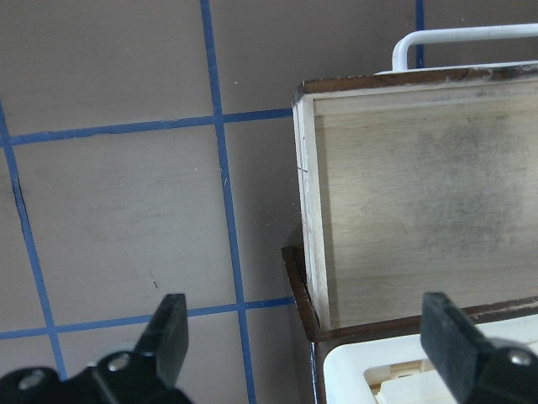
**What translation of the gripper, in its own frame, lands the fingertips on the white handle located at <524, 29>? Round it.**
Right: 0.19 m / up: 0.14 m / forward: 0.19 m

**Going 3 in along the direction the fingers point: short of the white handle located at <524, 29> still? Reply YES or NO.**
YES

